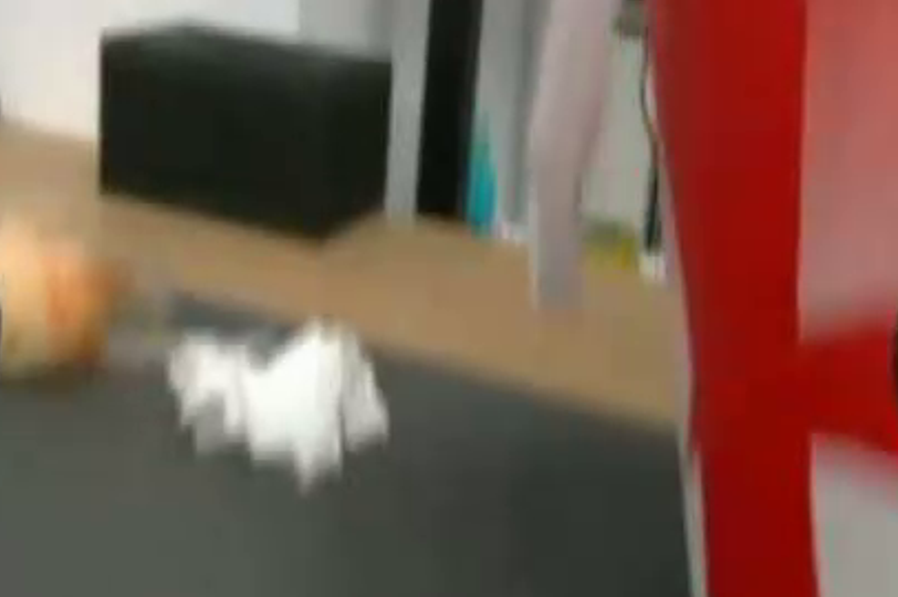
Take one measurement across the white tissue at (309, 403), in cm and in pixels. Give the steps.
Actual span ≈ 10.4 cm
Edges: (179, 416), (381, 397)
Span in the image = √((381 − 179)² + (416 − 397)²) = 203 px
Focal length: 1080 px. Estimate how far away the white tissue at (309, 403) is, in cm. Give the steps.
Distance = focal length × actual span ÷ span in the image = 1080 × 10.4 ÷ 203 = 55.3 cm
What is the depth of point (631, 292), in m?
0.737
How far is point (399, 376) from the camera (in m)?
0.587
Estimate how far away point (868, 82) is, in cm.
20.8
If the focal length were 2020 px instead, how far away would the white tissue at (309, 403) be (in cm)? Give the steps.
Distance = focal length × actual span ÷ span in the image = 2020 × 10.4 ÷ 203 = 103.5 cm
